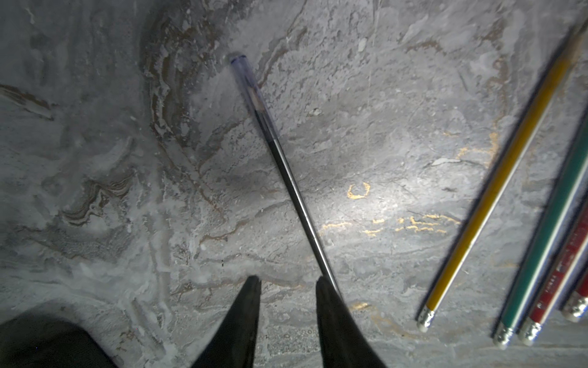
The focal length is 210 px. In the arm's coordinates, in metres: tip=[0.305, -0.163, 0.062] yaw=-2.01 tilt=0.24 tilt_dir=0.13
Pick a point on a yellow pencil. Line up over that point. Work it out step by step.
Yellow pencil: at (529, 131)
Where the gripper would land: (299, 228)
Offset right in the image ≈ 0.123 m
Offset up in the image ≈ 0.065 m
Image right, in the arm's axes = (cos(yaw), sin(yaw)) = (cos(-2.01), sin(-2.01)) = (-0.425, -0.905)
Image up, in the arm's axes = (-sin(yaw), cos(yaw)) = (0.905, -0.425)
Move = offset right × image right + offset up × image up = 0.123 × (-0.425, -0.905) + 0.065 × (0.905, -0.425) = (0.007, -0.139) m
New position = tip + move = (0.305, -0.163) + (0.007, -0.139) = (0.312, -0.302) m
Length of the move = √(0.007² + (-0.139)²) = 0.139 m
Lined up to begin with (within 0.02 m)? 0.139 ≥ 0.02, so no
